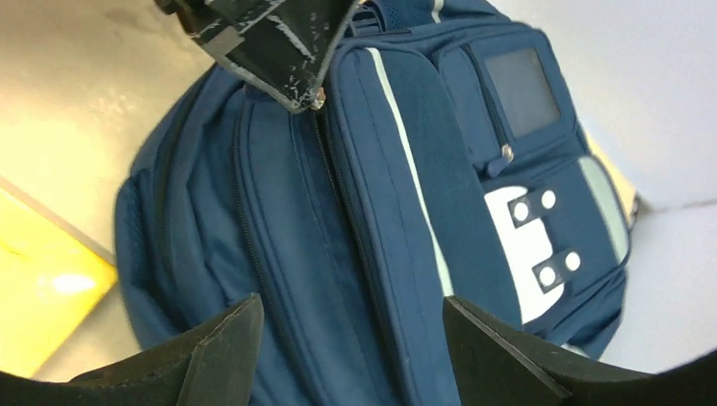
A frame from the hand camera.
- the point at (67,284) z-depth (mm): 232
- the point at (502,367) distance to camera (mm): 87
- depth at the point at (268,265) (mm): 221
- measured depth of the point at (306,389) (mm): 232
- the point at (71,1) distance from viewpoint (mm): 274
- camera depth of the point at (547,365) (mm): 76
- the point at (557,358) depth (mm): 80
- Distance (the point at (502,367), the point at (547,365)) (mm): 13
